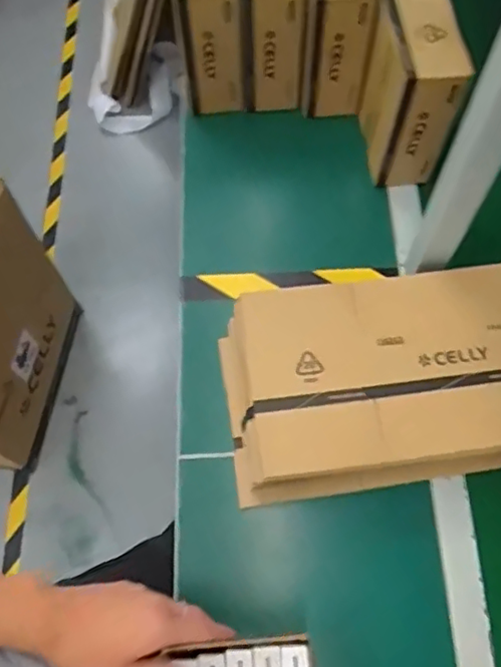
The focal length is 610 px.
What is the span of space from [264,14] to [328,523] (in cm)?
69.5

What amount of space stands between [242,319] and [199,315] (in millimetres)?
114

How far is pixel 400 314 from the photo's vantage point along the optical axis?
2.333 ft

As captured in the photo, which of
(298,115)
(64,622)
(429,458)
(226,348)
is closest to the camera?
(64,622)

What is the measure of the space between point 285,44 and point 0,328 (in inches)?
33.60

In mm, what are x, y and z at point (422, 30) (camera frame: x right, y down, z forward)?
(209, -369, 742)

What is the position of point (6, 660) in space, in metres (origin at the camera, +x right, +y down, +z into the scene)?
(-0.181, 0.243, 0.463)

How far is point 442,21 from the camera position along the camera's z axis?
74.4 centimetres

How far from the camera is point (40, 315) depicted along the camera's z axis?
1.496 metres

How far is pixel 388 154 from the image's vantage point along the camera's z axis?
2.799ft

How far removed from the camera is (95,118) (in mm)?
2089

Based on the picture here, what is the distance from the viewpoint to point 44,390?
1529 millimetres

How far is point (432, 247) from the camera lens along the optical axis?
0.741 m

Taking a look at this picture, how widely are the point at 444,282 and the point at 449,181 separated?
13.2 centimetres

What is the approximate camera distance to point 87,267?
6.330ft

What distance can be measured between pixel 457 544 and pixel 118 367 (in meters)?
1.104

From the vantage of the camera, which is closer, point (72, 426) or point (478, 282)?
point (478, 282)

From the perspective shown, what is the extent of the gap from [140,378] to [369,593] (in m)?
0.947

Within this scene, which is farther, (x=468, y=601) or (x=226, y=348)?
(x=226, y=348)

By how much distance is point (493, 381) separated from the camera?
67.8 centimetres

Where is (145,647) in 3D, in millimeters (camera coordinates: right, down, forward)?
(-83, 248, 488)

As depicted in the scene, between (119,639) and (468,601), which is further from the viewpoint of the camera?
(468,601)

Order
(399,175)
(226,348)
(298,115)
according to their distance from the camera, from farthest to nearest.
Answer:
1. (298,115)
2. (399,175)
3. (226,348)
